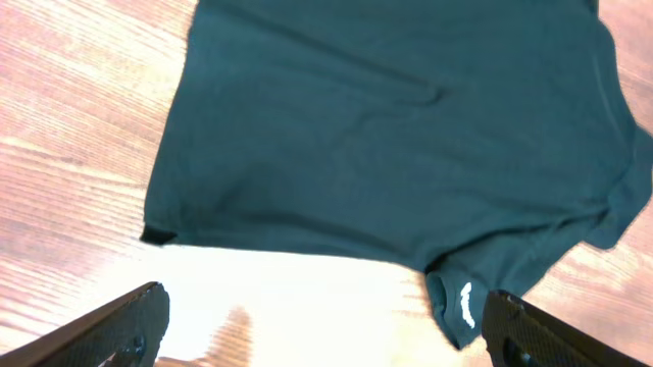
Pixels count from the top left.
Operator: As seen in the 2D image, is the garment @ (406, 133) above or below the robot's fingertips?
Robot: In the 2D image, the garment @ (406, 133) is above the robot's fingertips.
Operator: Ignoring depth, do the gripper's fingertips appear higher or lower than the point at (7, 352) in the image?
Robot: In the image, the gripper's fingertips appear higher than the point at (7, 352).
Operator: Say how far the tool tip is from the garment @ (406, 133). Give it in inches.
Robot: The fingertips are 13.7 inches from the garment @ (406, 133).
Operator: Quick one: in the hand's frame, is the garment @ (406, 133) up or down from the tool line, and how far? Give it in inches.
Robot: The gripper's vertical error to the garment @ (406, 133), expressed in its own frame, is 2.1 inches down.
